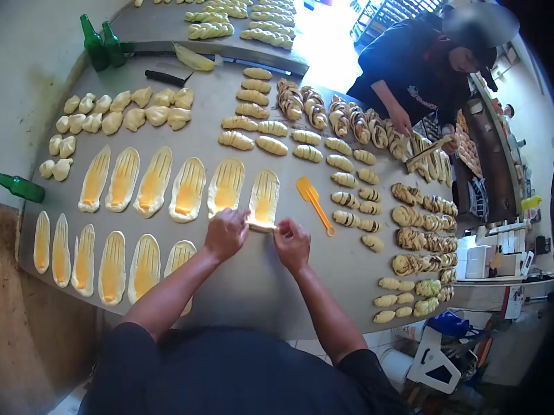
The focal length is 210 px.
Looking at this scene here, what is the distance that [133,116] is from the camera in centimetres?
49.3

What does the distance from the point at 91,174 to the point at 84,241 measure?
0.200 meters

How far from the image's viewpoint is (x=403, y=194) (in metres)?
0.711

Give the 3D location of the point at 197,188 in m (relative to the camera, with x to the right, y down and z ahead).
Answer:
(-0.207, -0.050, 0.528)

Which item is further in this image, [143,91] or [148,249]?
[143,91]

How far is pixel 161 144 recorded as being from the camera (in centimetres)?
52.4

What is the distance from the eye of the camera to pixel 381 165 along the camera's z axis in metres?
0.771

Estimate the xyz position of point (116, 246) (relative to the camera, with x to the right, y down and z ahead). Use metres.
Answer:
(-0.413, 0.103, 0.431)

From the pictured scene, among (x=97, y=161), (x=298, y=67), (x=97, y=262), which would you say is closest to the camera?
(x=97, y=262)

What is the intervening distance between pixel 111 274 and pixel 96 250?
0.086 m

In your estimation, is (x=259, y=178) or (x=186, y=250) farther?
(x=259, y=178)

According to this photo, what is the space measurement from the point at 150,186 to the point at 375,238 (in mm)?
695

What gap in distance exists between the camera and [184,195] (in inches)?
20.08

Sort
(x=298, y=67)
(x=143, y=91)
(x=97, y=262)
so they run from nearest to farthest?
(x=97, y=262)
(x=143, y=91)
(x=298, y=67)

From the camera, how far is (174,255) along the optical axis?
1.563 feet

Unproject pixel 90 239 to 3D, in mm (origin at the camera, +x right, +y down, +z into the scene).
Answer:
(-500, 88, 407)

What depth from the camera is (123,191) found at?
45.8cm

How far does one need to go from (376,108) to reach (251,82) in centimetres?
52.3

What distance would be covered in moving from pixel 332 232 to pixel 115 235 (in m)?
0.619

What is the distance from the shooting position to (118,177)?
1.518 ft

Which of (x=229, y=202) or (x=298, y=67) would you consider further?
(x=298, y=67)

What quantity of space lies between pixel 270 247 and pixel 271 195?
0.146m

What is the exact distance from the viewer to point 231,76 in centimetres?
64.2
